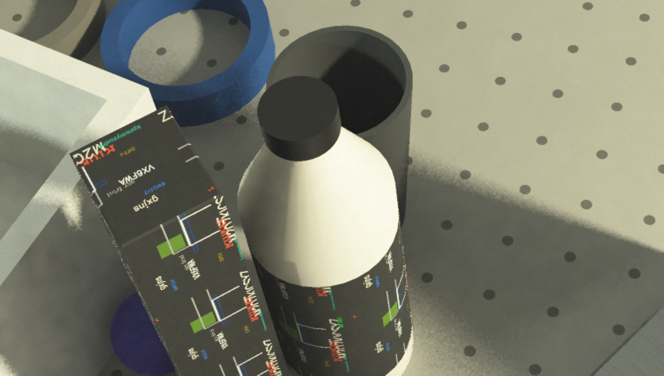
- What is the depth value of the bottle near (326, 238)? Answer in centimetres. A rough figure will do.
= 50
- does the camera sit more than 40 centimeters from point (351, 369)
True or false?
= True.
- If you measured from the camera, would point (16, 167) or point (29, 300) be closer?
= point (29, 300)
- Could you estimate how much farther point (292, 334) is from the camera than point (187, 314)? Answer in centimetres. A rough figure will do.
= 9
- Which is closer to where the photo was taken from, point (510, 296) or point (343, 18)?
= point (510, 296)
